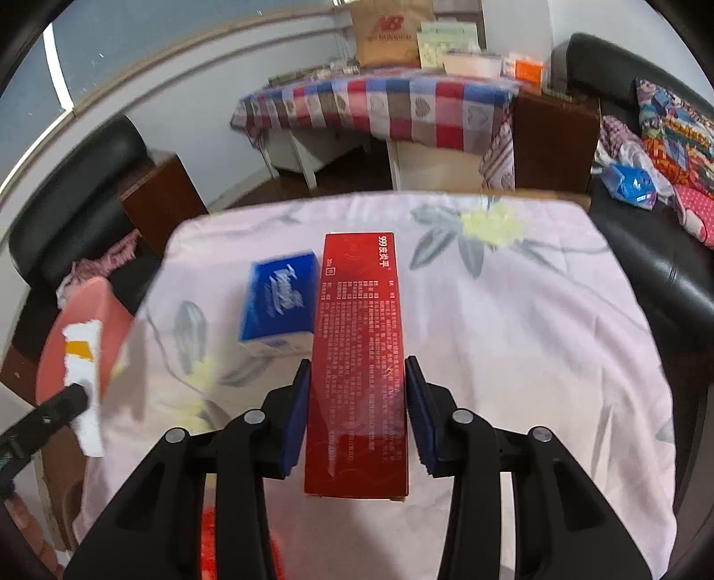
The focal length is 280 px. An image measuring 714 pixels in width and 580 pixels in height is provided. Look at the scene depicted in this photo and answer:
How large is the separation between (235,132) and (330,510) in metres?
1.59

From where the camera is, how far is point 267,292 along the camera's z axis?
7.41 inches

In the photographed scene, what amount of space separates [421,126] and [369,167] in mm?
725

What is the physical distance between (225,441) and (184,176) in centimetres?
67.6

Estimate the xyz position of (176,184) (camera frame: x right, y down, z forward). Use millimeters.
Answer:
(-435, -263, 515)

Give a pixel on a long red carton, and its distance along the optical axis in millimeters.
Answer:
(361,357), 112 millimeters

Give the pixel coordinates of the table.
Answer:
[565,327]

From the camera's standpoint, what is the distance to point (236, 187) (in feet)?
4.49

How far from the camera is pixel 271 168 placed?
143.2cm

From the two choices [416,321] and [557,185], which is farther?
[557,185]

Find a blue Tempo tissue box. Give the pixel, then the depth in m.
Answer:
(279, 304), 0.180 m

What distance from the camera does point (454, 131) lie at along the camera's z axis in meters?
0.58

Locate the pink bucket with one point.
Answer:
(89, 312)

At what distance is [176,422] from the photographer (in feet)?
0.54

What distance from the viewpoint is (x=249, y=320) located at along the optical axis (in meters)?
0.18

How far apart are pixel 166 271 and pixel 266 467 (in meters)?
0.30

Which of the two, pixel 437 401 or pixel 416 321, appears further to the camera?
pixel 416 321

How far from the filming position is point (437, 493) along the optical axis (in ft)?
0.38

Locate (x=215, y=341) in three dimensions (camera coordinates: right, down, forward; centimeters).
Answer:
(-12.0, 3.9, 20.5)

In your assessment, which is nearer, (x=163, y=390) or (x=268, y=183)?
(x=163, y=390)

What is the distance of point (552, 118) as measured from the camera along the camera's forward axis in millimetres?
341
